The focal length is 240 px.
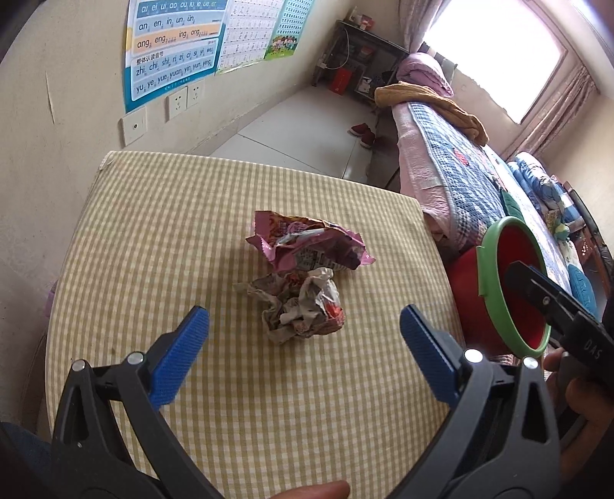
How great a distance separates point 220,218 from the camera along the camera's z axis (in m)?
0.267

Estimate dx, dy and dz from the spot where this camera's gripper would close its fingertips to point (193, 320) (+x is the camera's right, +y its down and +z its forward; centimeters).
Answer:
(-5.1, 0.1, -3.5)

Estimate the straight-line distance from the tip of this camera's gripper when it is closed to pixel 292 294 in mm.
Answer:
97

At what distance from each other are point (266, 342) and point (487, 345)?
32.8 cm

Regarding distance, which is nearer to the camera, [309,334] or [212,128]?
[309,334]

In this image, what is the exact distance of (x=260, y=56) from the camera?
84.1 centimetres

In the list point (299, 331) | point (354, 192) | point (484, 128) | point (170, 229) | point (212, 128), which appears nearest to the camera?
point (299, 331)

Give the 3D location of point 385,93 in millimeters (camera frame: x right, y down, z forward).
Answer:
(476, -876, 1151)

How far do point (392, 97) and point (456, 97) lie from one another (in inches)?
59.99

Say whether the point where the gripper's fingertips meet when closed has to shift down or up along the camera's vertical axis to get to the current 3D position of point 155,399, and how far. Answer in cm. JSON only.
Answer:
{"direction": "down", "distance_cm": 1.8}

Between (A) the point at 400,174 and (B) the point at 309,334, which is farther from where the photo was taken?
(A) the point at 400,174

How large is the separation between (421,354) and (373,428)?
0.183 m

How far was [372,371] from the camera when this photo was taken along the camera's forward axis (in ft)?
0.734

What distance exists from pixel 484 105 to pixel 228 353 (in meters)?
3.040

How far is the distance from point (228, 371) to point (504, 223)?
1.418 ft

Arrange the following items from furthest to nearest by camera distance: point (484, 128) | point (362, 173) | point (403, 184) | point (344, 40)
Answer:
point (484, 128) > point (344, 40) > point (362, 173) > point (403, 184)

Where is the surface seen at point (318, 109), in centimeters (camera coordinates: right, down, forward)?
(10.3, -99.3, 159.0)

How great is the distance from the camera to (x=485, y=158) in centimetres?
101.6

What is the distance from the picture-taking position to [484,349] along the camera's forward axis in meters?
0.264

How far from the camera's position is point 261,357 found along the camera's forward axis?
200mm

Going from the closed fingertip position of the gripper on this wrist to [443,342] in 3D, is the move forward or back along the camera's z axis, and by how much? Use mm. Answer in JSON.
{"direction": "back", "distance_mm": 56}

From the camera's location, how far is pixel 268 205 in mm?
303

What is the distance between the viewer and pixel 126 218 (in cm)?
22.1

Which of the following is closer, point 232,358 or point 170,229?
point 232,358

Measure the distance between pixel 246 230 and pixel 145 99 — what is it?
53.1 centimetres

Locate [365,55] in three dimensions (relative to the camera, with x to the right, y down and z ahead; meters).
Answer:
(0.603, -1.841, 1.752)

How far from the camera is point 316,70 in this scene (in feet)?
5.802
